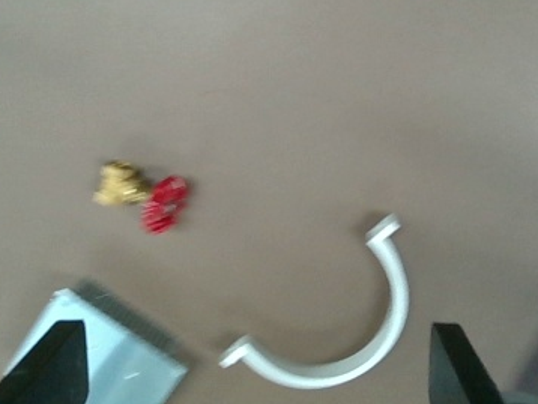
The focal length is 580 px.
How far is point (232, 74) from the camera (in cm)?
50.3
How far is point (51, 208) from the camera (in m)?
0.530
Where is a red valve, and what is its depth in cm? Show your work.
Location: (161, 211)
Edge pixels: (151, 232), (178, 178)
Size in the image = √((178 − 151)² + (232 − 178)²) = 60 px
Physical size ≈ 5.0 cm
Distance = focal length × physical size / size in the image = 580 × 5.0 / 60 = 48.3 cm
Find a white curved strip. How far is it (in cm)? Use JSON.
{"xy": [292, 374], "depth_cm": 52.1}
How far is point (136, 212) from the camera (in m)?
0.527
